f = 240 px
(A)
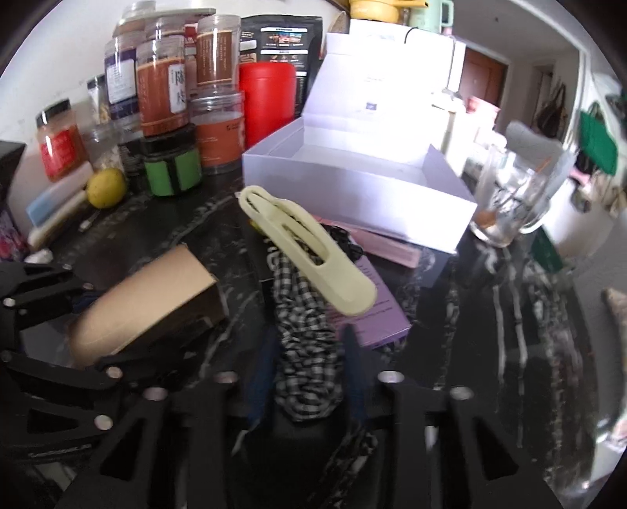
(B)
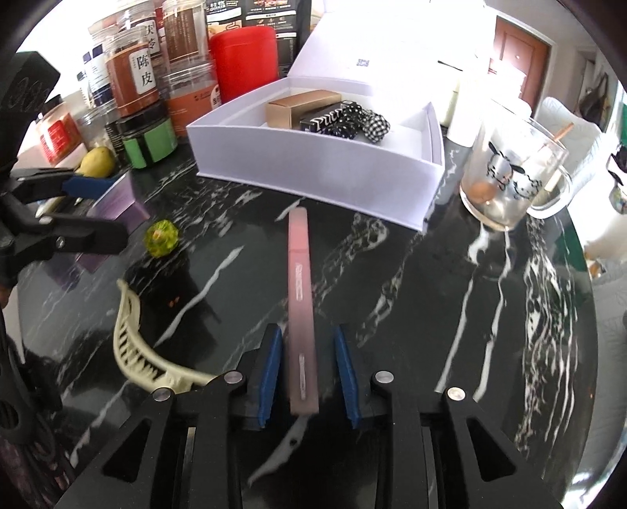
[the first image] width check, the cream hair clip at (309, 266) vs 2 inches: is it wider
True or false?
False.

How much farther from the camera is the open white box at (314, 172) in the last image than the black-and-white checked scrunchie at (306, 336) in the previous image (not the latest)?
2.4 inches.

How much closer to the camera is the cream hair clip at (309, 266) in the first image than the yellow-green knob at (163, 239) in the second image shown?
1.2 inches.

